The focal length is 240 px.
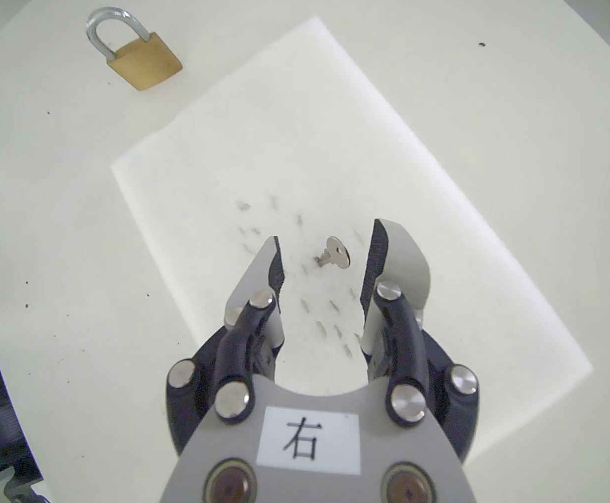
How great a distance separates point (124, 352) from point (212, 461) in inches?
6.68

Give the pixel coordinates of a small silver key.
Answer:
[334, 254]

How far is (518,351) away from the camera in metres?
0.12

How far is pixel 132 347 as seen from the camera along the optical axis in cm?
17.2

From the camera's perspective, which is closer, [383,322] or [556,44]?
[383,322]

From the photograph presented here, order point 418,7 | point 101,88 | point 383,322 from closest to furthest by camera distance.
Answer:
point 383,322, point 418,7, point 101,88

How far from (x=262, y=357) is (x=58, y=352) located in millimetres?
227

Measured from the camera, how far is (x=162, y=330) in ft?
0.55

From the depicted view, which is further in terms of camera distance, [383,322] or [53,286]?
[53,286]

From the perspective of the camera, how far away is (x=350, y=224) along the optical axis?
14.6cm

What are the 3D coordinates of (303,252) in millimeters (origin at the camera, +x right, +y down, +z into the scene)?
(0, 0, 150)

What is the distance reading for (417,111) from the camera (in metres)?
0.14

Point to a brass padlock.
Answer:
[139, 56]

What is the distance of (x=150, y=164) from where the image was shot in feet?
0.59

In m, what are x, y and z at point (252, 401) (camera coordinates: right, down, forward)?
(-0.012, 0.035, 0.058)

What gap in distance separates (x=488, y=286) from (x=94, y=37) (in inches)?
11.69

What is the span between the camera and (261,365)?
0.240 feet

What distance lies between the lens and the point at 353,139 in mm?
150

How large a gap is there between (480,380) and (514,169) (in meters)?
0.12
